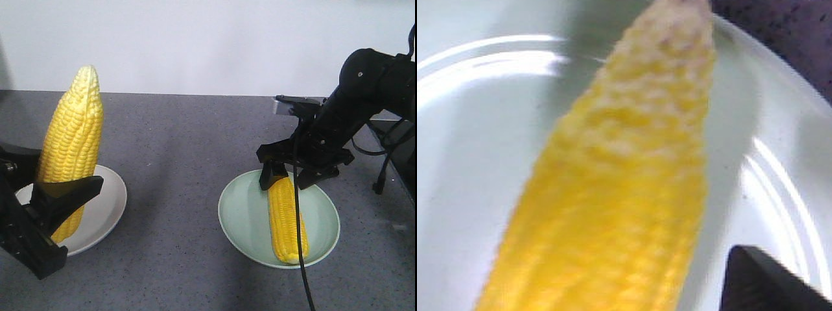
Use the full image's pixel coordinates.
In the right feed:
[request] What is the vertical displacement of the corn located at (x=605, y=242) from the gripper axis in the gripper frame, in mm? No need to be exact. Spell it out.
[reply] up by eight millimetres
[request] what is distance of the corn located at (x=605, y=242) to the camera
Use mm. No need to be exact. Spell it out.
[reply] one hundred twenty millimetres
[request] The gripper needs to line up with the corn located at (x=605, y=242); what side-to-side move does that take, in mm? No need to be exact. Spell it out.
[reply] right by nine millimetres
